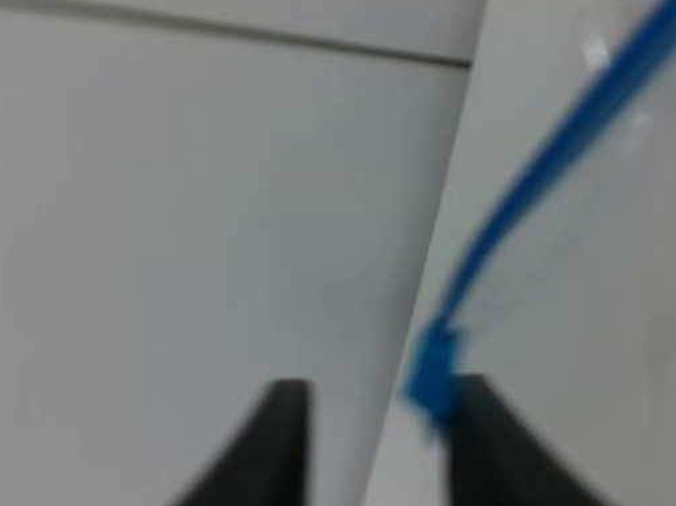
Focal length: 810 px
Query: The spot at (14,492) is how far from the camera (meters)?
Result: 0.308 m
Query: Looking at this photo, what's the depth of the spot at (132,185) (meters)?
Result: 0.289 m
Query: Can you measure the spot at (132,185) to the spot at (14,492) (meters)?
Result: 0.124 m
